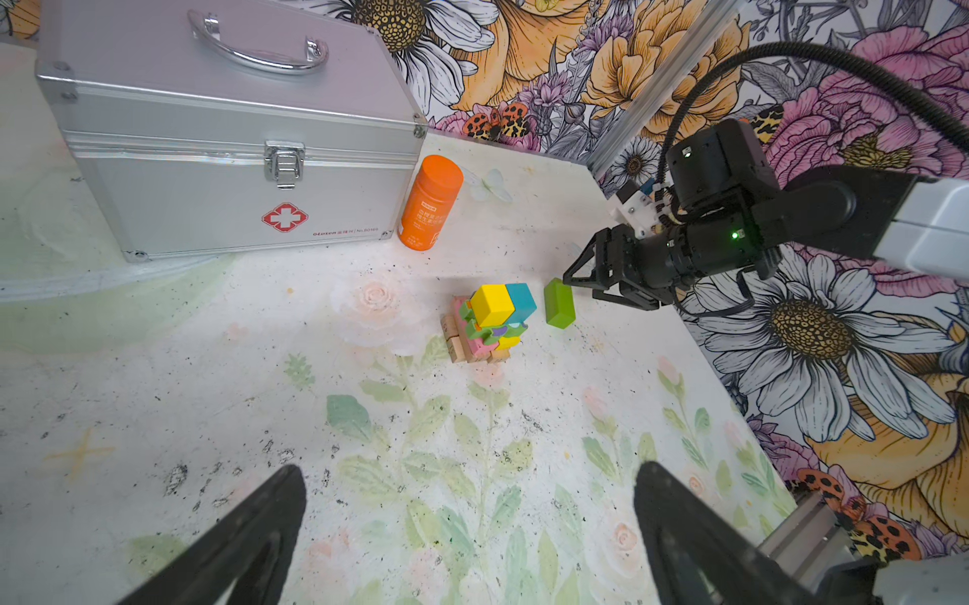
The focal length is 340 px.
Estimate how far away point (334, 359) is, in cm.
33.7
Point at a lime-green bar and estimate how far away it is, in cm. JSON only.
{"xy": [559, 304], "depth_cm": 48.2}
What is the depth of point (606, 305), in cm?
56.9
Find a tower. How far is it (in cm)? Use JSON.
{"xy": [492, 324], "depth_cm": 35.5}
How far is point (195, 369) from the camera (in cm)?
28.5
